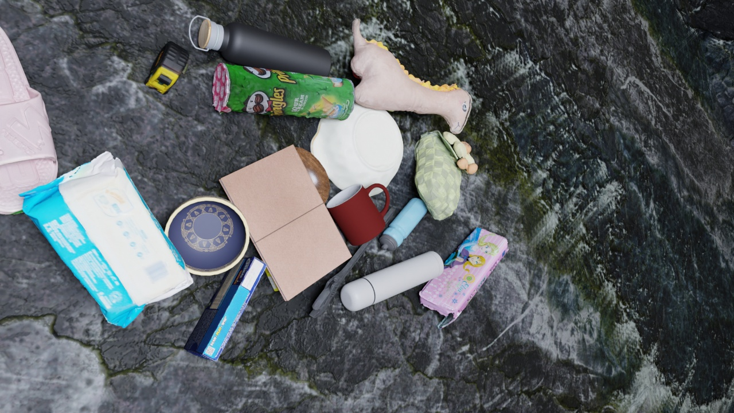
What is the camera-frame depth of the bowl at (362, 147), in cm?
95.9
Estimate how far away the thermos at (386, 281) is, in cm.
96.8
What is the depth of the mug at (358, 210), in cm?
91.7
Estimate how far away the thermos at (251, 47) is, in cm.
83.8
